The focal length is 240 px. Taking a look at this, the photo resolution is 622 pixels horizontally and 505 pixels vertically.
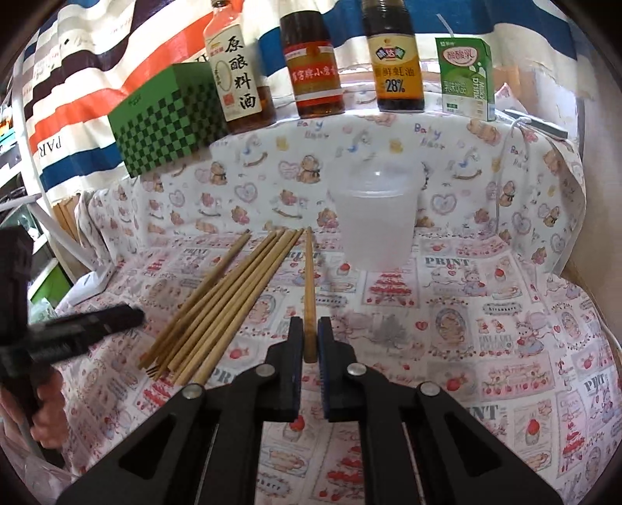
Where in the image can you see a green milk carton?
(467, 78)

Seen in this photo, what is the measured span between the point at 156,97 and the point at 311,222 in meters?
0.284

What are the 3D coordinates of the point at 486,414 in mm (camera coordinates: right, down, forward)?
(121, 104, 103)

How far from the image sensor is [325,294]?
0.744ft

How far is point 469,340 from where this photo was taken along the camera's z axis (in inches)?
6.05

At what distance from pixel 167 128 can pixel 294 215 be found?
0.220 metres

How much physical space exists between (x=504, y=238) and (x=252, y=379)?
1.159 ft

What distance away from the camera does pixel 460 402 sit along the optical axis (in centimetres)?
11.8

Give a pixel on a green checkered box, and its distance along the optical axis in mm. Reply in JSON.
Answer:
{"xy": [167, 121], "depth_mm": 231}

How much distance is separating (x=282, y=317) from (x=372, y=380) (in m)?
0.153

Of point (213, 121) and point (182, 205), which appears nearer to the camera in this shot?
point (213, 121)

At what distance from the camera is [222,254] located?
321mm

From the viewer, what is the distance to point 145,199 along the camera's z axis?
0.352 m

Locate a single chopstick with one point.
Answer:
[310,280]

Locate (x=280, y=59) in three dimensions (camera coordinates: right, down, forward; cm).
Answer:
(-3.9, -27.3, 23.1)

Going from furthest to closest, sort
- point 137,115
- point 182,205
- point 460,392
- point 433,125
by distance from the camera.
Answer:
point 182,205 → point 137,115 → point 433,125 → point 460,392

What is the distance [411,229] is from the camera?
21.5 centimetres

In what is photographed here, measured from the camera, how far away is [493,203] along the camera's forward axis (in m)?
0.232

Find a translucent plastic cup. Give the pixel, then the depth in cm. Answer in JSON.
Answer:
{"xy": [375, 218], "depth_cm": 19.5}

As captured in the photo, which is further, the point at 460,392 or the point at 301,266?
the point at 301,266

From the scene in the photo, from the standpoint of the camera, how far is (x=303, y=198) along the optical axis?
303 mm
